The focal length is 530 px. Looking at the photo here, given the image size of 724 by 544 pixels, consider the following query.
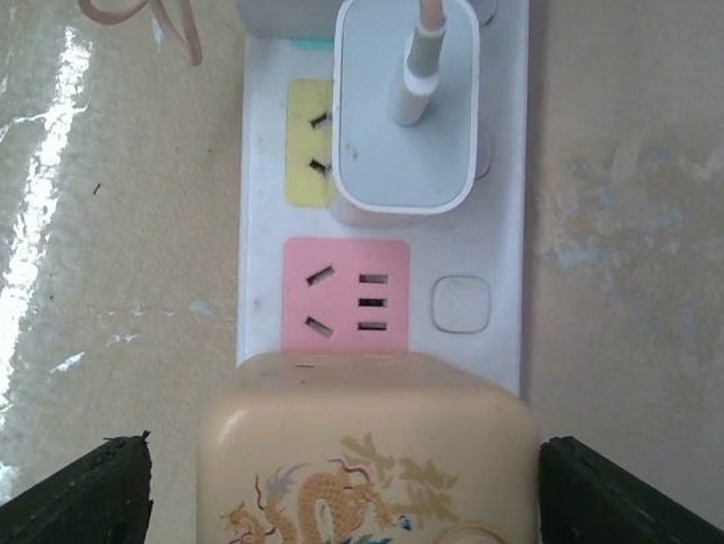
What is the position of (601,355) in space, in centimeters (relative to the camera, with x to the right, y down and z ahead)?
(8.7, 3.0, 19.3)

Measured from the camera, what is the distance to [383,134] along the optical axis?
116mm

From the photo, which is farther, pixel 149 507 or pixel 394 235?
pixel 394 235

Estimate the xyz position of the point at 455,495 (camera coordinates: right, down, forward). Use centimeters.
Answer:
(1.5, 3.7, 8.5)

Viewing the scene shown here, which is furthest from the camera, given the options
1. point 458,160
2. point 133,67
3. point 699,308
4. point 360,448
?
point 699,308

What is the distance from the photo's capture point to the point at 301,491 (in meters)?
0.08

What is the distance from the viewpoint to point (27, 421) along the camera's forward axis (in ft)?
0.52

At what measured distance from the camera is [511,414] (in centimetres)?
8.9

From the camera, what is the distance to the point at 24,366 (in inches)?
6.26

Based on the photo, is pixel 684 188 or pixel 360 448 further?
pixel 684 188

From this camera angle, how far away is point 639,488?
0.08 meters

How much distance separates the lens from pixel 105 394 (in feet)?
0.53

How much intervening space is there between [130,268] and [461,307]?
10.6 centimetres

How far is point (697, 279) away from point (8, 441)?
0.25 meters

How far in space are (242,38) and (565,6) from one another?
122 millimetres

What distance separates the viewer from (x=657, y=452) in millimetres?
193

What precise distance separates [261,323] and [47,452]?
0.268 ft

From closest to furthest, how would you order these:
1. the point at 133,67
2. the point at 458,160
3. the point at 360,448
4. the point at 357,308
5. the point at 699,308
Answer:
1. the point at 360,448
2. the point at 458,160
3. the point at 357,308
4. the point at 133,67
5. the point at 699,308

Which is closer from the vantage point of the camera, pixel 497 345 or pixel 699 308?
pixel 497 345

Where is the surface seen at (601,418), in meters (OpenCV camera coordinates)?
(0.086, 0.053, 0.190)

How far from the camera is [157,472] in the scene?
0.16m

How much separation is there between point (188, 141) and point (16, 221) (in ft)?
0.20

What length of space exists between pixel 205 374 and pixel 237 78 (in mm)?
101
